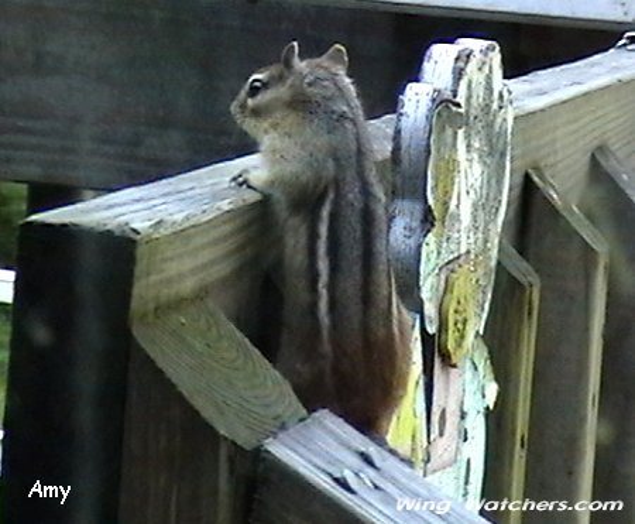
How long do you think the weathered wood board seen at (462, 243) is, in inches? ~6.9 inches
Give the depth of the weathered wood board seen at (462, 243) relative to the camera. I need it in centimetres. ~118.3 centimetres
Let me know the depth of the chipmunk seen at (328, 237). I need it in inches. ~50.0 inches
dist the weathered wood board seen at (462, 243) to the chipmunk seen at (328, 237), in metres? ~0.100 metres
